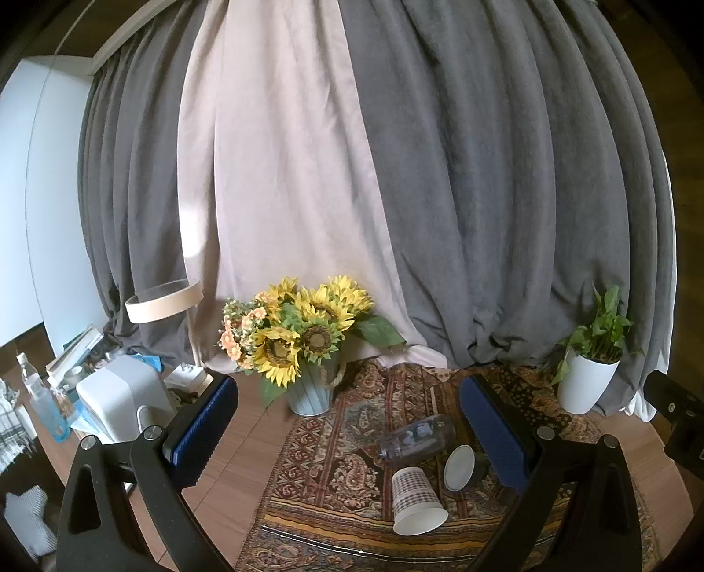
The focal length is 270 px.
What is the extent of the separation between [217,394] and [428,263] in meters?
0.483

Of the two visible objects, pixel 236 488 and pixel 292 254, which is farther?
pixel 292 254

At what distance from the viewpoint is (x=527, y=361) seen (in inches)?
21.68

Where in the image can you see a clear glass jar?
[418, 438]

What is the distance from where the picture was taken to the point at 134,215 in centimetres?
54.2

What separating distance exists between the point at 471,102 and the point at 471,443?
0.634 meters

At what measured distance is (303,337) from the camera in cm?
40.6

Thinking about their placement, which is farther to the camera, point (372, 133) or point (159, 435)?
point (372, 133)

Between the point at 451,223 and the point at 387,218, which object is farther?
the point at 387,218

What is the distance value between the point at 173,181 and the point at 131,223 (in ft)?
0.560

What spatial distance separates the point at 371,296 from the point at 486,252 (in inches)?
9.89

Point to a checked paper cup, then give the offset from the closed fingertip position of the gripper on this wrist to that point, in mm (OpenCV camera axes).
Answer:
(415, 502), offset (85, 227, 138)

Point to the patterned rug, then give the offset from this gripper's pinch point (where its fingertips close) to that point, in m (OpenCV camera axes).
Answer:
(325, 474), offset (-0.039, 0.263, 0.256)

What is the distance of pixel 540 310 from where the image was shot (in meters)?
0.445

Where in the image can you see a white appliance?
(118, 401)

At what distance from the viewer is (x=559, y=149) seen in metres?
0.373

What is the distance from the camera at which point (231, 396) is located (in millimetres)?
99

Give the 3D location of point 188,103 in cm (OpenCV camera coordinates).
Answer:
(-39.1, -47.7, 44.5)

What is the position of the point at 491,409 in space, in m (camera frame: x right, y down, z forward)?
(0.050, 0.039, 0.079)

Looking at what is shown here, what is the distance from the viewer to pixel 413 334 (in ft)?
2.055

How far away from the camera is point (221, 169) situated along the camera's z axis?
506 mm
